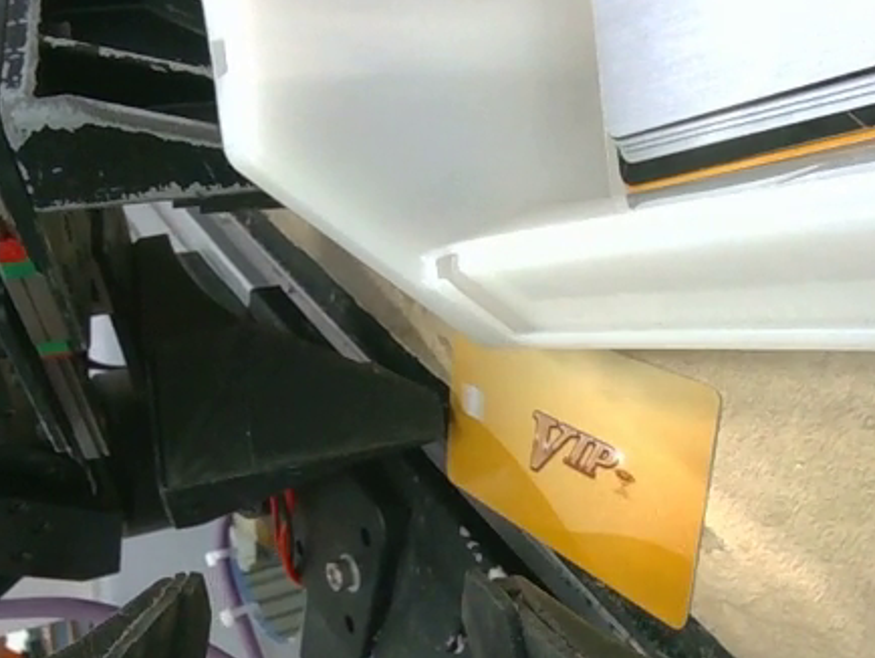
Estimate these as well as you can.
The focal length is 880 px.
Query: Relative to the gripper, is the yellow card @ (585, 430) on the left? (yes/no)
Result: No.
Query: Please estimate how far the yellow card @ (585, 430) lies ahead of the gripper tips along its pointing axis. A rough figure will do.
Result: The yellow card @ (585, 430): 59 mm.
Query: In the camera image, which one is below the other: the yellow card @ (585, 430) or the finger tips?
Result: The finger tips appear below the yellow card @ (585, 430) in the camera image.
